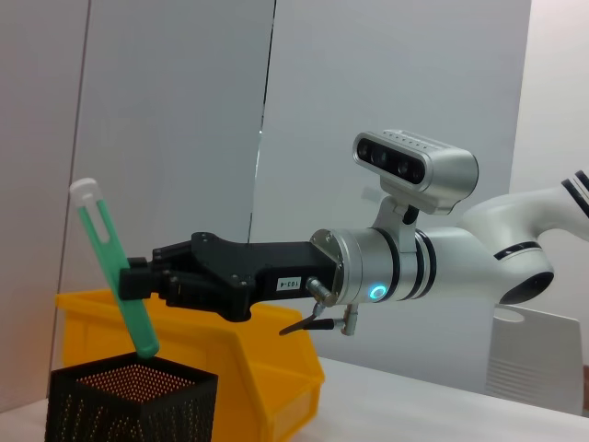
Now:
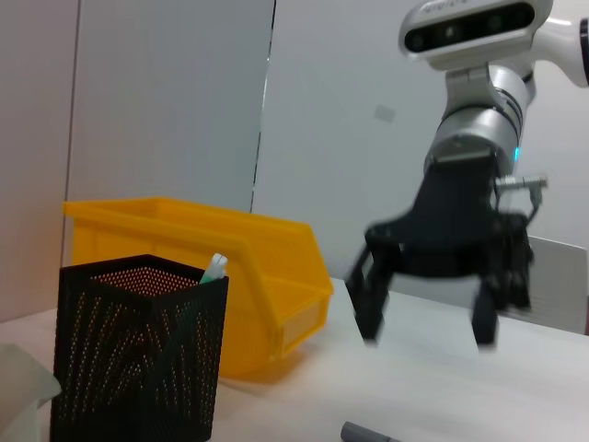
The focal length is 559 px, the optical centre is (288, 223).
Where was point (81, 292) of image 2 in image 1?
[70, 396]
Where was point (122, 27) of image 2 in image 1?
[119, 122]
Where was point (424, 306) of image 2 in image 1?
[419, 388]
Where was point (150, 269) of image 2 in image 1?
[140, 366]
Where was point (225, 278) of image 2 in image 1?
[214, 376]
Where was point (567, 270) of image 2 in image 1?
[563, 342]
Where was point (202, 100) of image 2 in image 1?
[195, 186]
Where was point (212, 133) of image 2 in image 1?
[204, 217]
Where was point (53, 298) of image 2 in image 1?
[42, 390]
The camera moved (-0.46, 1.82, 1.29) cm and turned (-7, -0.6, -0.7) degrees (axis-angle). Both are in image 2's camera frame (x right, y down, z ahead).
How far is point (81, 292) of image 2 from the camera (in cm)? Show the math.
Match in image 1: (70, 396)
Lens distortion: small
Corrected for the turn = (70, 396) rotated by (7, 0.6, 0.7) degrees = (81, 320)
Shift in y = 320 − 292 = 28 px
Pixels from centre = 320 − 223 = 97 px
Depth = (focal length × move down − pixels from centre × move ahead) / shift = (559 × 1.82 − 97 × 1.29) / 28 = (1017.38 − 125.13) / 28 = 892.25 / 28 = 31.9 cm
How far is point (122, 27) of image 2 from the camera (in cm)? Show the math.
Match in image 1: (119, 122)
Lens distortion: small
Corrected for the turn = (119, 122) rotated by (7, 0.6, 0.7) degrees = (122, 48)
Shift in y = 48 − 27 = 21 px
Pixels from centre = 48 − 223 = -175 px
Depth = (focal length × move down − pixels from centre × move ahead) / shift = (559 × 1.82 − (-175) × 1.29) / 21 = (1017.38 − (-225.75)) / 21 = 1243.13 / 21 = 59.2 cm
